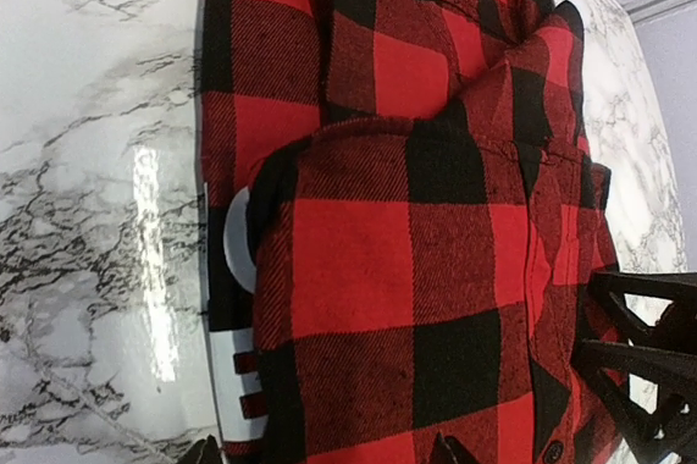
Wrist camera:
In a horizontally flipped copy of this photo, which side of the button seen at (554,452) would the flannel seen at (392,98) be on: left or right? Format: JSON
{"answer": "right"}
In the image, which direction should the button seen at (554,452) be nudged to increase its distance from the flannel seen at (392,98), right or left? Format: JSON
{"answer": "right"}
